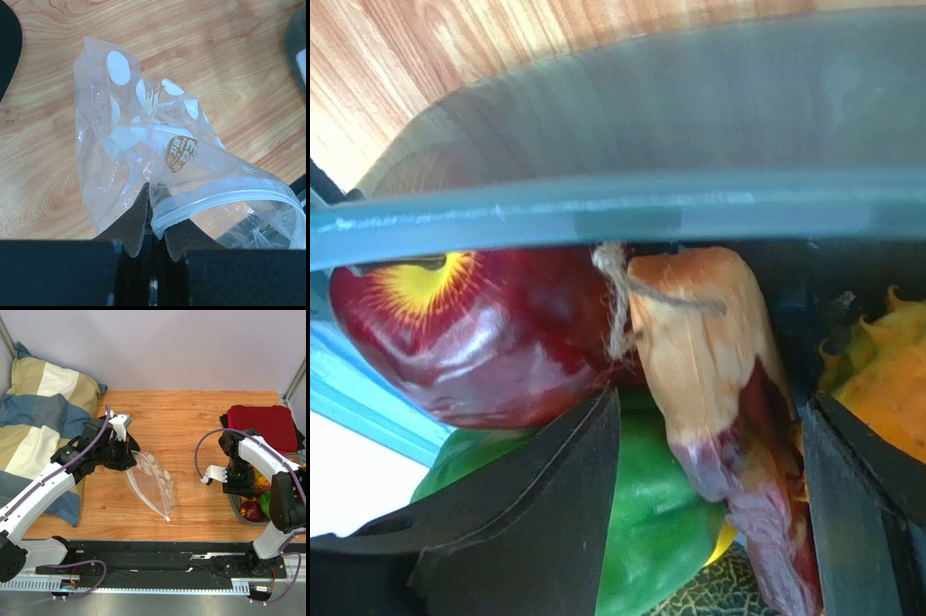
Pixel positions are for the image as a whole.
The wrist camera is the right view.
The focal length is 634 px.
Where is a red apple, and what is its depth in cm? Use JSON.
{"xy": [465, 333], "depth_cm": 13.7}
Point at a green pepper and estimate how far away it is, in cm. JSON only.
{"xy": [664, 517], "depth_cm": 16.9}
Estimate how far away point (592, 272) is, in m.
0.141
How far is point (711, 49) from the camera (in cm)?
14.5
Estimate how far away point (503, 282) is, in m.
0.134
